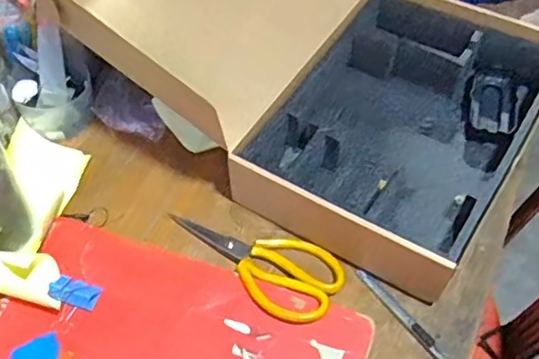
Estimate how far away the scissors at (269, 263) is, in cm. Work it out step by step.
Edge pixels: (171, 218), (346, 277)
Real span across the line of sight ≈ 20.3 cm
Apparent span = √((346 - 171)² + (277 - 218)²) = 185 px
Focal length ≈ 590 px
Depth = focal length × real span / apparent span = 590 × 20.3 / 185 = 64.7 cm
